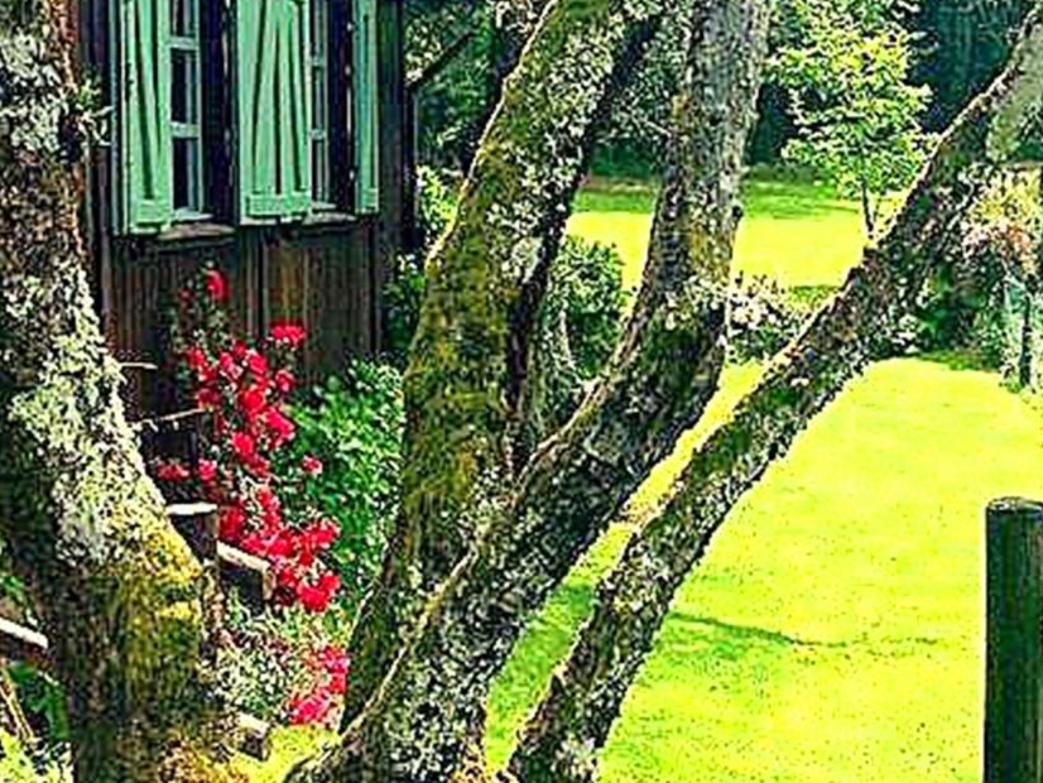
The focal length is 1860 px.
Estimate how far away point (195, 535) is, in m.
5.00
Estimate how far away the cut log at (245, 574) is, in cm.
626.2
